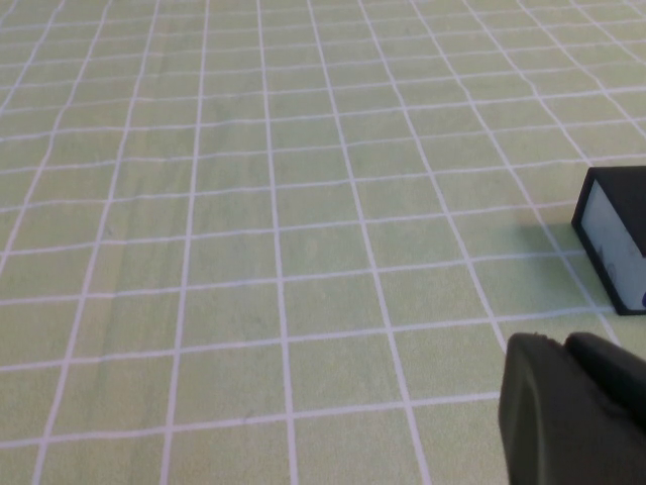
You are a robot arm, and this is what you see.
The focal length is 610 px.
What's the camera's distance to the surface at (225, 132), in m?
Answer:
0.415
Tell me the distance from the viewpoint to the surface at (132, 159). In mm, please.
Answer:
396
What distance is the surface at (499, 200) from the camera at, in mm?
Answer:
347
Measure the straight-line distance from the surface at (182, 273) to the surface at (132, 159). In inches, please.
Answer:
4.7
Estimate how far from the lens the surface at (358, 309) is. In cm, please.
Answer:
29.1
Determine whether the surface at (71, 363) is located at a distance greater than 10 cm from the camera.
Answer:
yes
